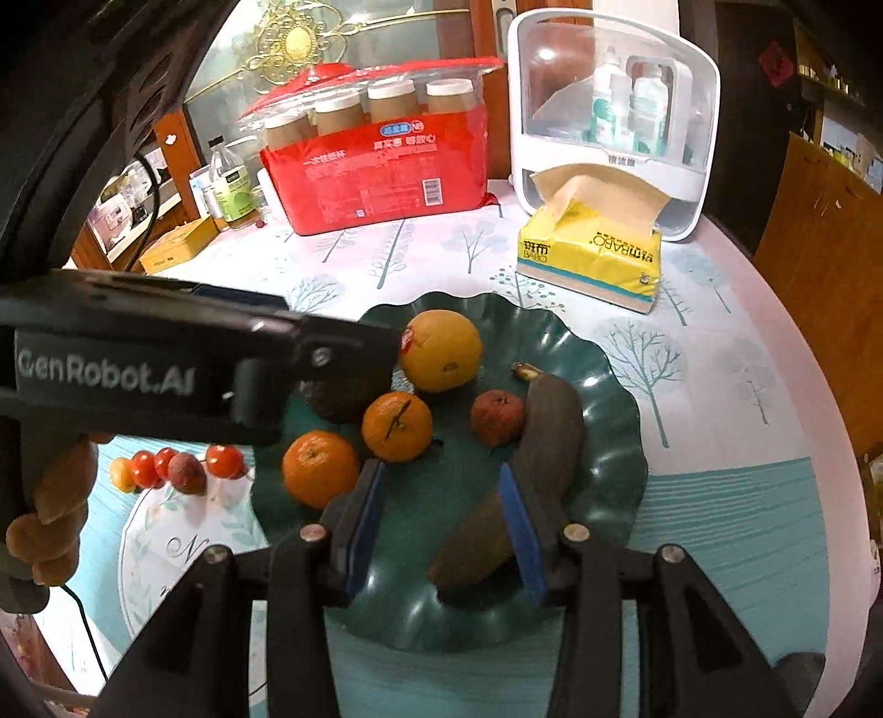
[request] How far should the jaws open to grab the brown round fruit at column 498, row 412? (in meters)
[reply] About 0.030 meters
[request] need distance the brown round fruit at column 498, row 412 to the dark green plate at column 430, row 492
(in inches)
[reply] About 2.3 inches
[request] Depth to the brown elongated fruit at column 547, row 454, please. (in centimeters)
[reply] About 15.9 centimeters
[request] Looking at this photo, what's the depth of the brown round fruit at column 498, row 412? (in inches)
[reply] About 7.1 inches
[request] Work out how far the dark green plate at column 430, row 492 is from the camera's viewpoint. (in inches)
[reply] About 7.1 inches
